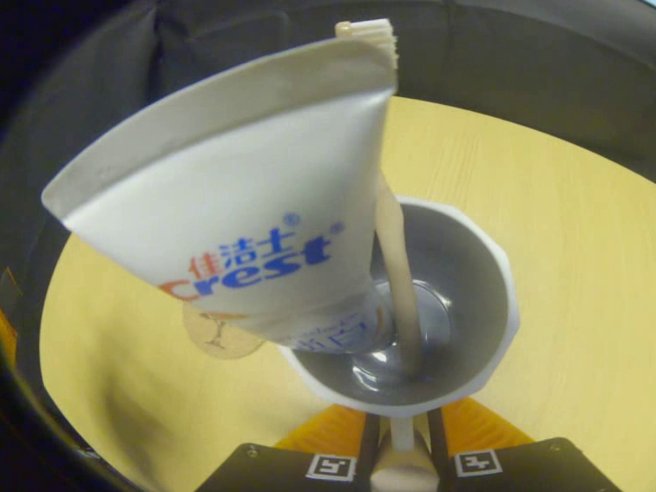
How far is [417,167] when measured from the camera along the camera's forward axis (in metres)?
0.263

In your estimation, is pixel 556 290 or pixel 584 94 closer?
pixel 556 290

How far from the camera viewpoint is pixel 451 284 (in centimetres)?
12.4

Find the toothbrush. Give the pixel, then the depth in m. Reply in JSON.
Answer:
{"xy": [390, 242], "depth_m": 0.092}

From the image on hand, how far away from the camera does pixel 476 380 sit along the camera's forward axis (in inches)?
2.68

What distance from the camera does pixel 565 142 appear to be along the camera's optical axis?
252 millimetres

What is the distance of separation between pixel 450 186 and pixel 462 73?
23.8 centimetres

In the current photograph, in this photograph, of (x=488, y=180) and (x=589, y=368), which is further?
(x=488, y=180)

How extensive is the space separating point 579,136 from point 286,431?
521mm

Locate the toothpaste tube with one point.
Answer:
(243, 225)

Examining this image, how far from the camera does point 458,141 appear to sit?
0.276m

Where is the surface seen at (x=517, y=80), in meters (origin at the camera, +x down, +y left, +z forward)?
(-0.270, -0.235, 0.251)

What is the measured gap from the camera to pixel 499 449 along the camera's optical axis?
54 mm

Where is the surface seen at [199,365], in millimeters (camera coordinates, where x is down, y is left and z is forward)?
(106, 114, 194)

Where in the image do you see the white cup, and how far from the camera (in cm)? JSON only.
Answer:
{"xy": [490, 285], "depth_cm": 8.7}

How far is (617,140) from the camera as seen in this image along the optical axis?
20.3cm

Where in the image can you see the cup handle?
(403, 481)

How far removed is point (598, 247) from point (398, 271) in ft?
0.782

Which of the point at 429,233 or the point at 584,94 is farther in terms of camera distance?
the point at 584,94

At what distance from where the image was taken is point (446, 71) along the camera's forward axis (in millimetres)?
308

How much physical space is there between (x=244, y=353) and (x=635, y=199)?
472mm
